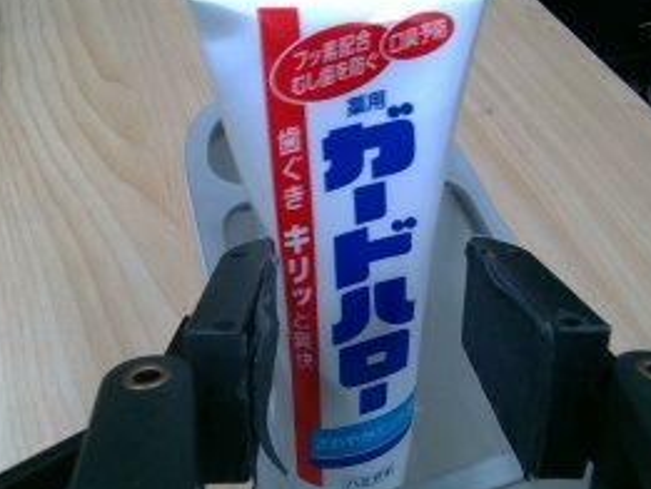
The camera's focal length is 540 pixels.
Guess how far the spot at (637, 320) is from the lens. In inches, please. Answer: 10.9 inches
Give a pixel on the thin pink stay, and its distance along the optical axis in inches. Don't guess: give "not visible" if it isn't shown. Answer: not visible
How far from the camera would you say the grey holder seen at (218, 193) is? In inches, please. Don't guess: give "not visible" if it isn't shown. Answer: 5.3 inches
